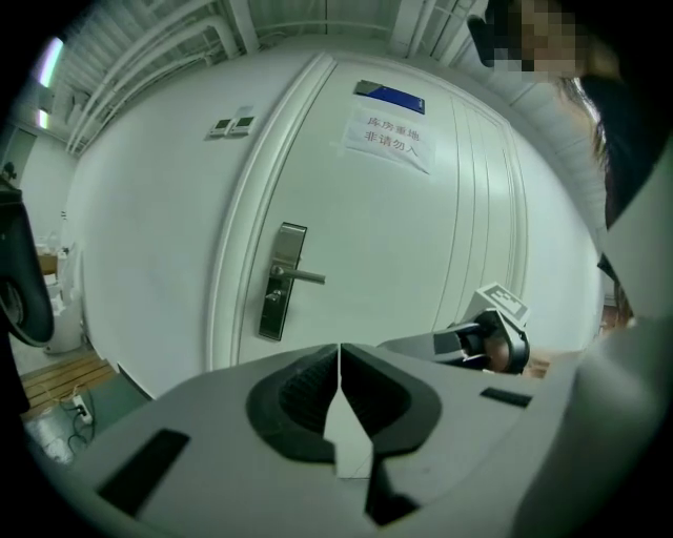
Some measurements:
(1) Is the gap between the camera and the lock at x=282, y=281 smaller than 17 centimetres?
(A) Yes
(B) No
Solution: B
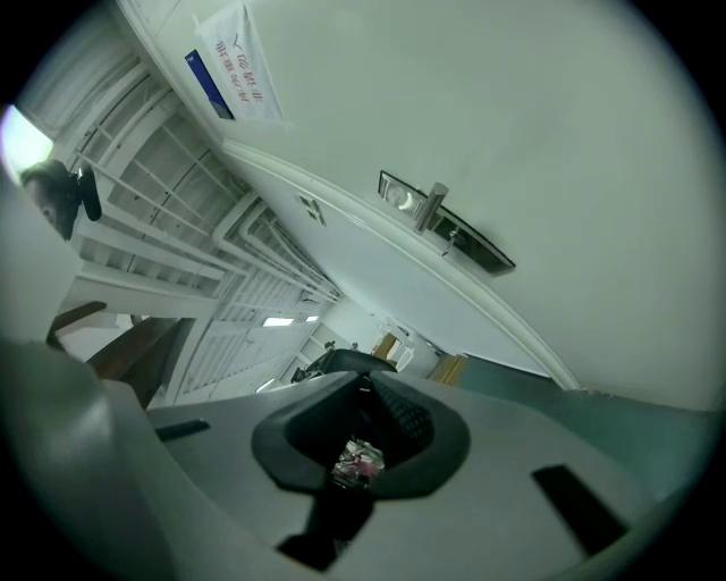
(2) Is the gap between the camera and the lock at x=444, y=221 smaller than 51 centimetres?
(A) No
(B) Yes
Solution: B
